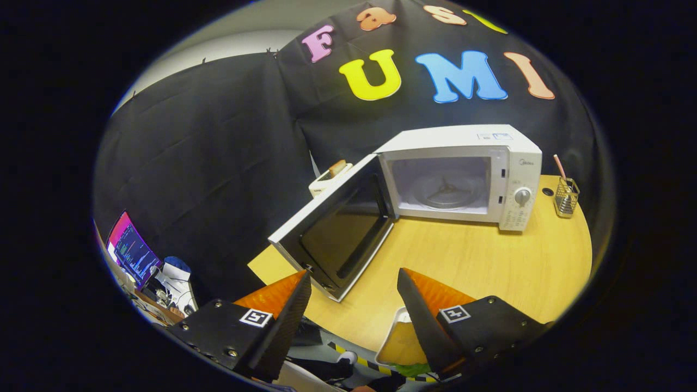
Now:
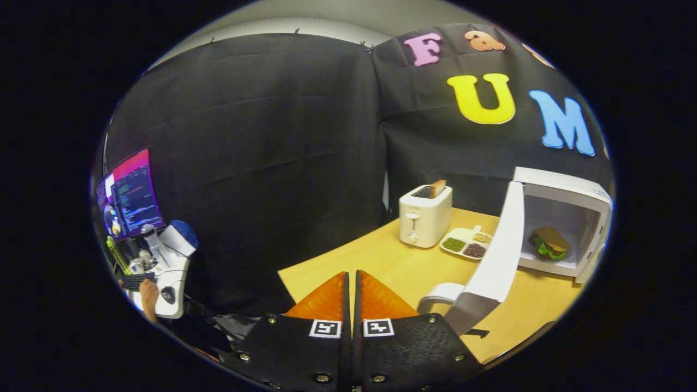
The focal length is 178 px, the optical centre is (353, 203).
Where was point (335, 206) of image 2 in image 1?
[278, 201]
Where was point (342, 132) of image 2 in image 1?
[263, 140]
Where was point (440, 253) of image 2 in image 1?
hidden
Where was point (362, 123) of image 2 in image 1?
[277, 127]
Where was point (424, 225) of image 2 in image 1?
hidden
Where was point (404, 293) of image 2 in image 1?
hidden
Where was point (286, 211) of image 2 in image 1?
[242, 217]
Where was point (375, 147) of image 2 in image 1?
[296, 143]
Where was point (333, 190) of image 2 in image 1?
[271, 189]
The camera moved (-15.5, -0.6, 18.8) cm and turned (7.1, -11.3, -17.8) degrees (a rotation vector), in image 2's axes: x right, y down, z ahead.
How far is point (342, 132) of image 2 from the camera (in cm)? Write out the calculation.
Same point in image 1: (263, 140)
Lens distortion: too large to triangulate
Estimated depth ≈ 83.7 cm
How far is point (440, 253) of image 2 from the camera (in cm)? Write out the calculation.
Same point in image 1: hidden, so can't triangulate
Estimated depth ≈ 45.9 cm
